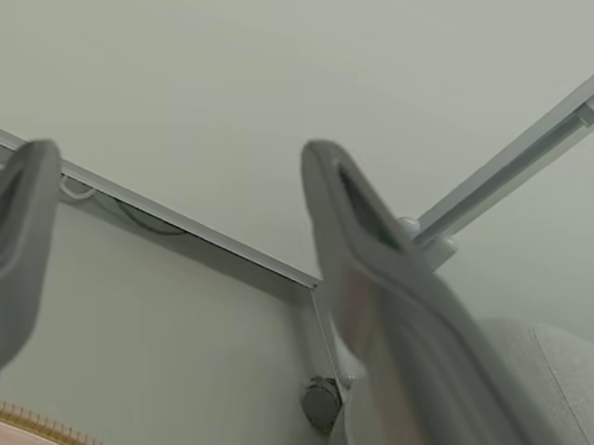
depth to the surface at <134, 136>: 74.5cm.
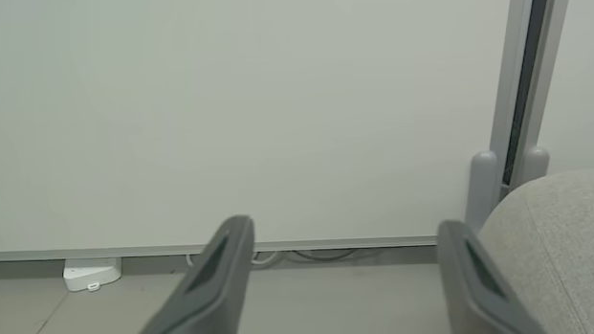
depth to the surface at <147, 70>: 68.4cm.
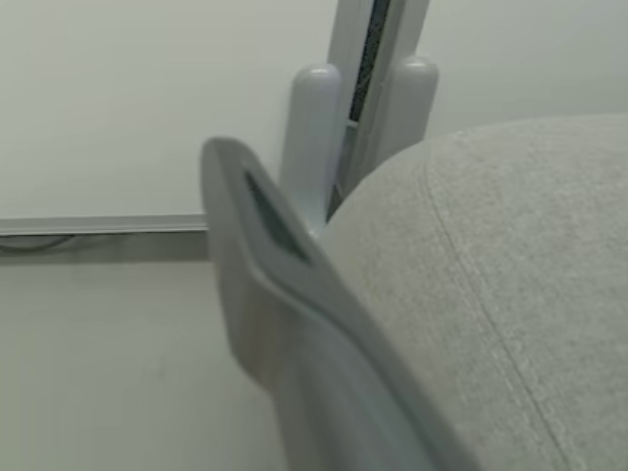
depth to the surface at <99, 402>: 63.7cm.
